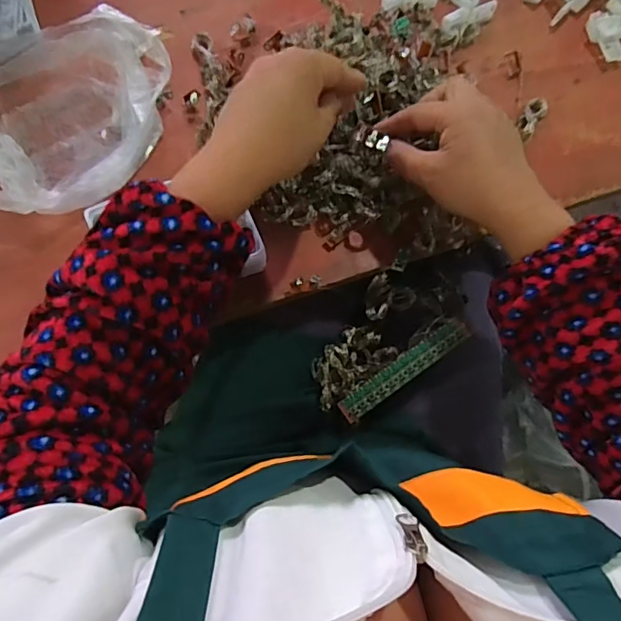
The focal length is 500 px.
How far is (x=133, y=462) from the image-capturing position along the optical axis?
28.6cm

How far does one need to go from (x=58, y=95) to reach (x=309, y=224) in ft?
0.917

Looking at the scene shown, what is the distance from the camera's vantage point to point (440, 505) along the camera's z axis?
29.0cm

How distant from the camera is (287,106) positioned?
1.049 ft

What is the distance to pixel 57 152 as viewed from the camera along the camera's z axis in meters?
0.468

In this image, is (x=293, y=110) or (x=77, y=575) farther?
(x=293, y=110)

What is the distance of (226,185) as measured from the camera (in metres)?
0.315

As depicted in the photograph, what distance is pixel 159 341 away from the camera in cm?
29.5

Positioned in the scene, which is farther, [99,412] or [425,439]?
[425,439]

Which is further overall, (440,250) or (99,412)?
(440,250)

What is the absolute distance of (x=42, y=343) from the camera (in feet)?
0.909

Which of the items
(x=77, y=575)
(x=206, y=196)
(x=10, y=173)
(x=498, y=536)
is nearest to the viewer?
(x=77, y=575)

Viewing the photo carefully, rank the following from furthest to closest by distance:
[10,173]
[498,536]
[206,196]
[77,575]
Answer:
[10,173], [206,196], [498,536], [77,575]

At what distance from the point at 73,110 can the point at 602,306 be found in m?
0.481

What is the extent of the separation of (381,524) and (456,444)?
225 mm

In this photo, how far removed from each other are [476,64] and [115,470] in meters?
0.482

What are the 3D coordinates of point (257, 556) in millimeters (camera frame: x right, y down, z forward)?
(-25, 111, 221)

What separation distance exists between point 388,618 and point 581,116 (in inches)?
18.61

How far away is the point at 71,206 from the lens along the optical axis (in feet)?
1.388

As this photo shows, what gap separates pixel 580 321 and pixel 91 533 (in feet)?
1.023

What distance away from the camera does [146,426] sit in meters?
0.307

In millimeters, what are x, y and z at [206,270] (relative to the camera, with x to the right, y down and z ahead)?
(-63, -24, 298)

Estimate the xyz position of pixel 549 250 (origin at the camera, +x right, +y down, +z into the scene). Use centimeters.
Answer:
(15.3, -3.8, 33.7)
